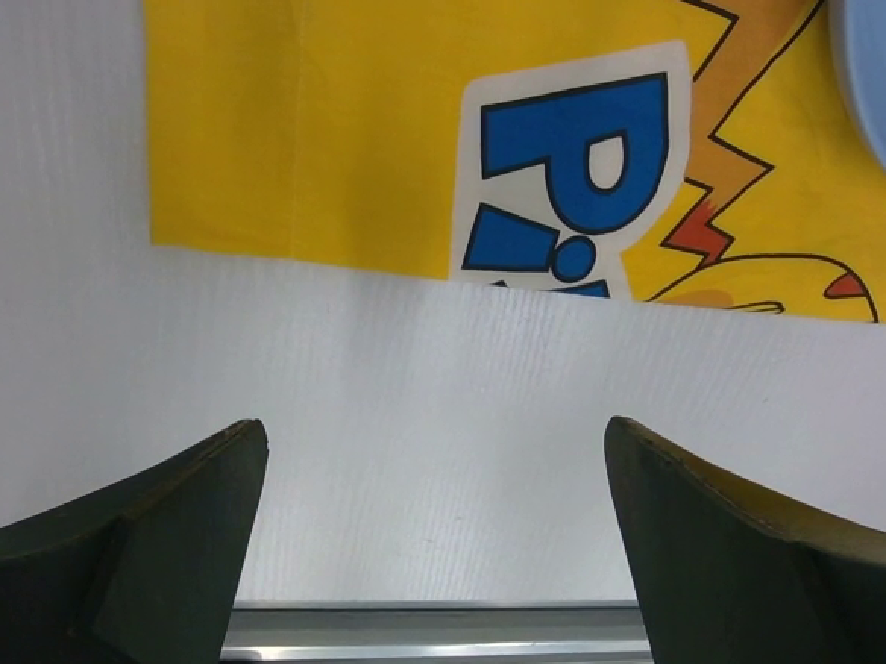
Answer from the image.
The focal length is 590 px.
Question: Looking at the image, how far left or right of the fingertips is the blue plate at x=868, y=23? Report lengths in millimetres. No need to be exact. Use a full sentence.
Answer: Relative to the jaws, the side-to-side position of the blue plate at x=868, y=23 is 139 millimeters to the right.

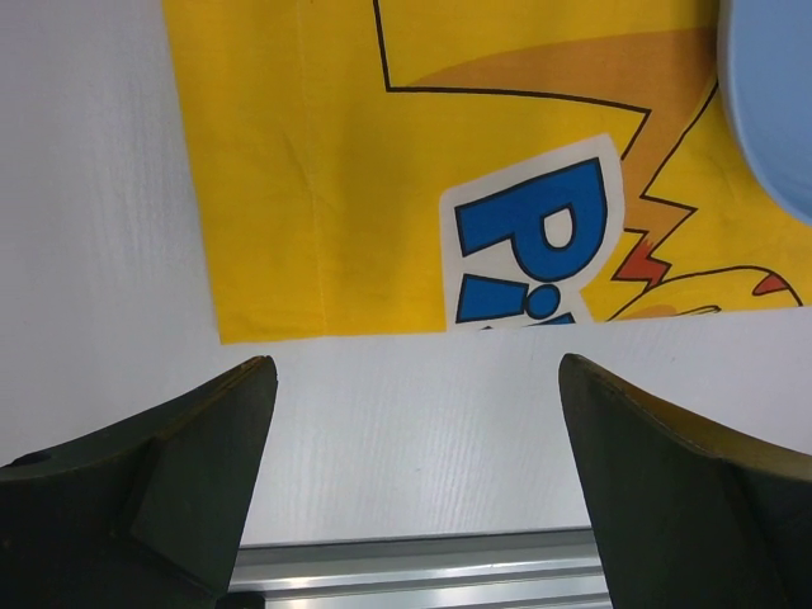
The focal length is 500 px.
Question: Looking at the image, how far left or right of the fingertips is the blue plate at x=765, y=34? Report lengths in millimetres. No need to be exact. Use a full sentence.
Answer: Relative to the jaws, the side-to-side position of the blue plate at x=765, y=34 is 133 millimeters to the right.

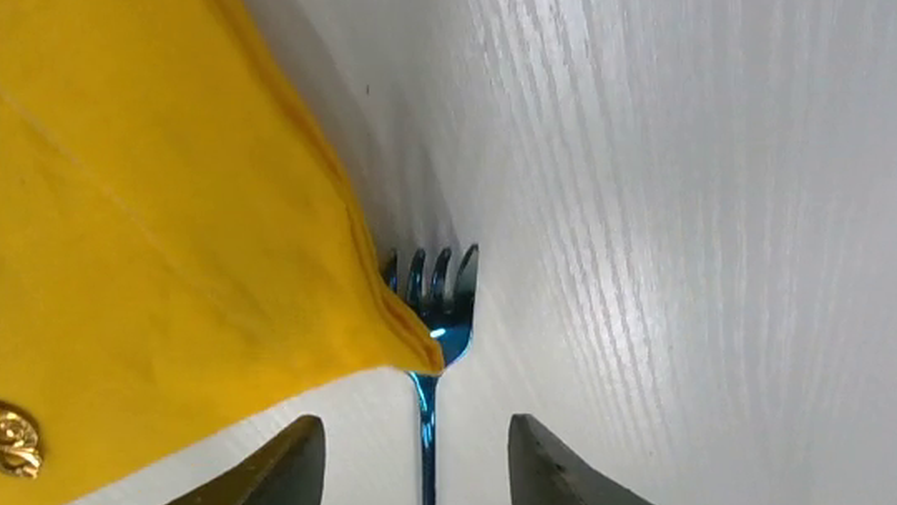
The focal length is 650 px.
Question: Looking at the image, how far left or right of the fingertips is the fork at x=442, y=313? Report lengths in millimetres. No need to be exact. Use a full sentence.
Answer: Relative to the jaws, the side-to-side position of the fork at x=442, y=313 is 7 millimeters to the right.

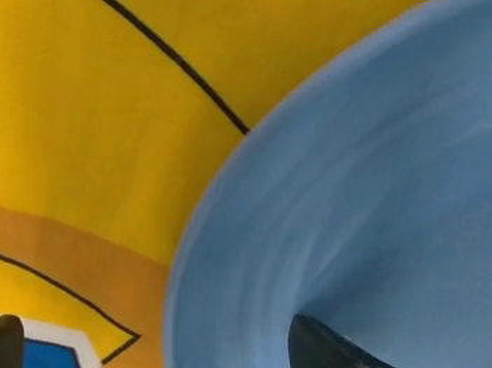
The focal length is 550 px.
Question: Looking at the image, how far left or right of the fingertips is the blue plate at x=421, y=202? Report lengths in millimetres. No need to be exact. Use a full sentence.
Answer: Relative to the jaws, the side-to-side position of the blue plate at x=421, y=202 is 61 millimeters to the right.

